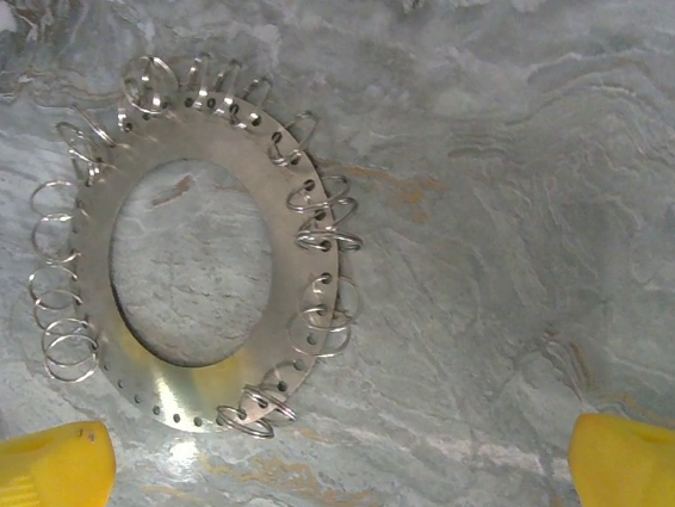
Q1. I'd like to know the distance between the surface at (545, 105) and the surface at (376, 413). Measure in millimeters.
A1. 113 mm

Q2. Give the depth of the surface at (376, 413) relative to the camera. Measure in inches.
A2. 6.3 in

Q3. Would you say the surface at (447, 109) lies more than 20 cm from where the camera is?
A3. no

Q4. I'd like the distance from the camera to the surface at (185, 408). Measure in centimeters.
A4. 19.3 cm

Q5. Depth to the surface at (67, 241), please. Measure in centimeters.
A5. 22.4 cm

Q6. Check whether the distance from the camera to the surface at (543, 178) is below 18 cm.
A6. yes

